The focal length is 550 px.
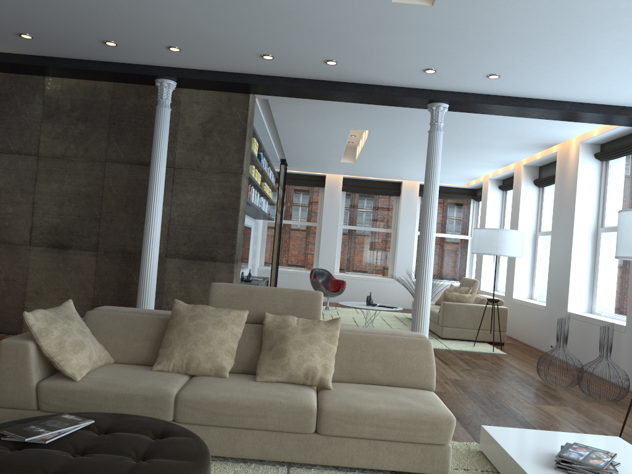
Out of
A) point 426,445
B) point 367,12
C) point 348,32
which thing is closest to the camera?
point 426,445

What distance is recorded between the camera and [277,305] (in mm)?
3743

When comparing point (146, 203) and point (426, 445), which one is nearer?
point (426, 445)

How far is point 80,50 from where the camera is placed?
17.8 feet

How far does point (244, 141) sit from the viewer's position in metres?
6.13

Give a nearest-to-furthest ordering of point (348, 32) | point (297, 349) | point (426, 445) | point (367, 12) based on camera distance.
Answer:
point (426, 445) < point (297, 349) < point (367, 12) < point (348, 32)

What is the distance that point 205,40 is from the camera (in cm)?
486

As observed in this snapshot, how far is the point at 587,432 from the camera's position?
13.8 ft

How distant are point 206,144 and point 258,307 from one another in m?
2.95

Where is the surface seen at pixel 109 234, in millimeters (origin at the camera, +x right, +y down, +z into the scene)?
(-2300, -31, 6097)

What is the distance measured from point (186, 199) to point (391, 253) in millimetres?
7872

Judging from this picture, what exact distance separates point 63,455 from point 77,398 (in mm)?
950

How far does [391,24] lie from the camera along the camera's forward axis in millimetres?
4189

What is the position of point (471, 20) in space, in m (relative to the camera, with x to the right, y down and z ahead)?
(1.14, -1.58, 4.00)

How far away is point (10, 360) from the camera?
3.02m

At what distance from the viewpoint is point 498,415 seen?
14.7 ft

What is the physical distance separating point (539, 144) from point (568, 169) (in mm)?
542

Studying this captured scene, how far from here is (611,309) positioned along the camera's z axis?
6.98m

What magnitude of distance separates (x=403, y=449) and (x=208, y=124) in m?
4.29

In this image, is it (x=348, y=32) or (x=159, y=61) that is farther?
(x=159, y=61)

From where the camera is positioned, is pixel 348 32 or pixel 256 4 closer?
pixel 256 4

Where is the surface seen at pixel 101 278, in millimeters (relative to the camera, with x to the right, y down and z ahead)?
(-2386, 463, 6088)

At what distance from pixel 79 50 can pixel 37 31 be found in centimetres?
47
